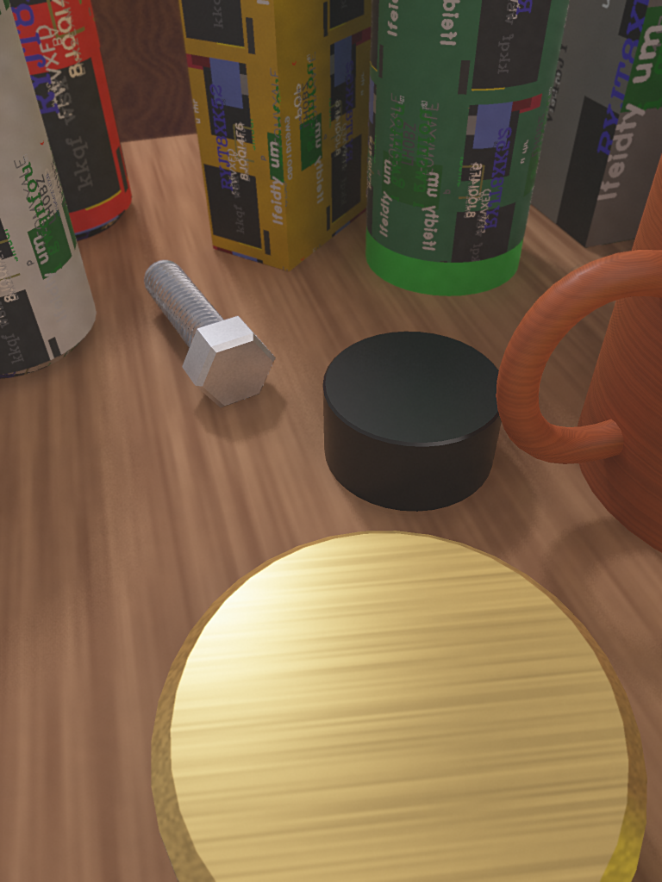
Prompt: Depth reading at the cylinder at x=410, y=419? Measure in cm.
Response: 18.7

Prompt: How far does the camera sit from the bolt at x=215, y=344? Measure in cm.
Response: 21.7

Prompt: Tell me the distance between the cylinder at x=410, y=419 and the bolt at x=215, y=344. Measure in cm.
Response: 6.9

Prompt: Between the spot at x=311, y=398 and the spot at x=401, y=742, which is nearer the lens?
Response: spot at x=401, y=742

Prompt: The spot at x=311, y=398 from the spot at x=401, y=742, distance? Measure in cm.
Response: 13.8

